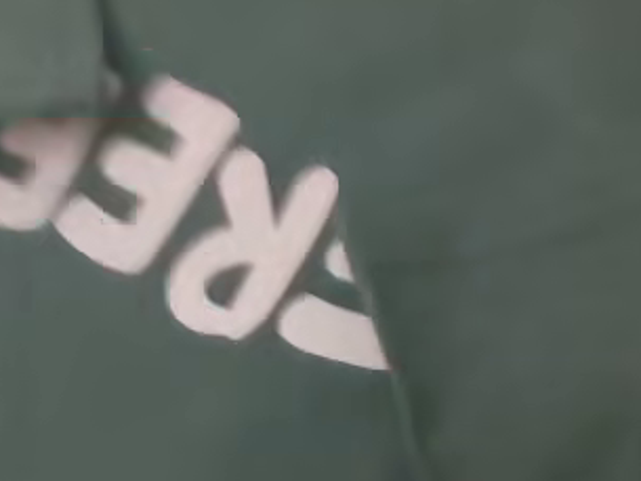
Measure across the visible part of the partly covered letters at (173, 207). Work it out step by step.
True size: about 5.0 cm
Endpoints: (140, 271), (226, 108)
Apparent size = sqrt((226 - 140)^2 + (271 - 108)^2) = 184 px
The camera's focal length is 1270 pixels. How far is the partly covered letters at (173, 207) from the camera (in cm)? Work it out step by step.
Distance from the camera = focal length * true size / apparent size = 1270 * 5.0 / 184 = 34.5 cm
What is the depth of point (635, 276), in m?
0.273
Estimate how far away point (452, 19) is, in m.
0.317
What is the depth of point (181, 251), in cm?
32.6
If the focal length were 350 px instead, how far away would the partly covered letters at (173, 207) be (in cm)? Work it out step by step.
Distance from the camera = focal length * true size / apparent size = 350 * 5.0 / 184 = 9.5 cm
